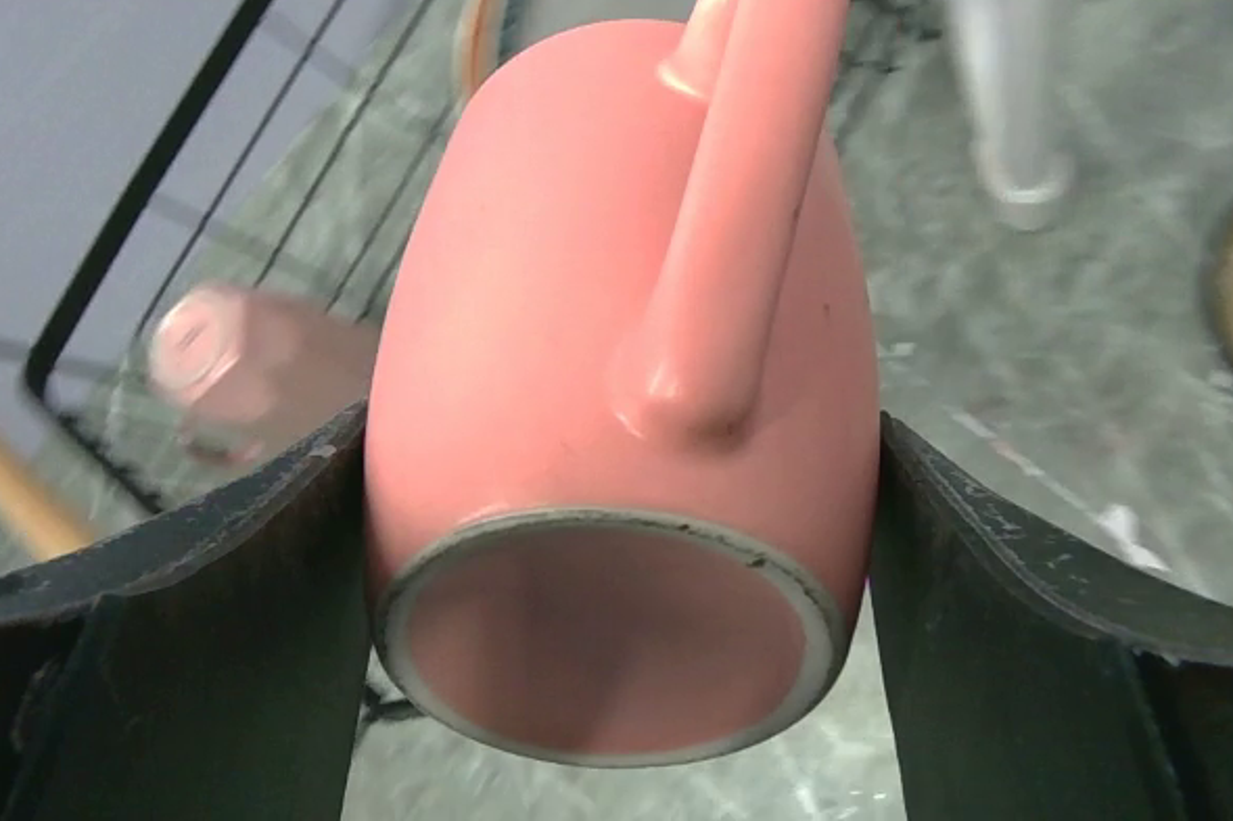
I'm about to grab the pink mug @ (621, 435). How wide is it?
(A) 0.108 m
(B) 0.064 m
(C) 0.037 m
B
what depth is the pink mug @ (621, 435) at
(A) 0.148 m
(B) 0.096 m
B
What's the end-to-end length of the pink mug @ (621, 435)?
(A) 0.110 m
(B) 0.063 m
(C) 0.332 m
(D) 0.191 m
A
